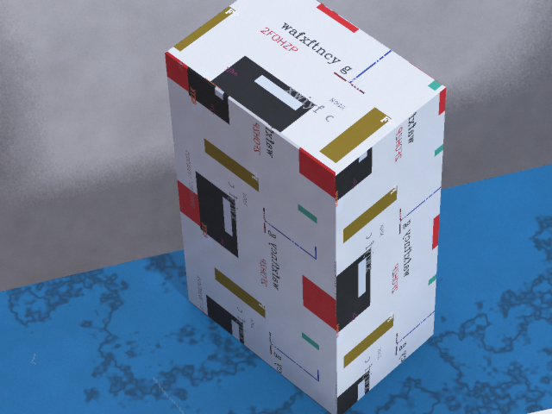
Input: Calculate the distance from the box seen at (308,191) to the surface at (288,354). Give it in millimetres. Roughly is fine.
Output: about 122 millimetres
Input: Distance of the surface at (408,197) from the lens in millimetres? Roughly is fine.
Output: about 847 millimetres
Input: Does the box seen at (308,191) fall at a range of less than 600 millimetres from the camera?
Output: no
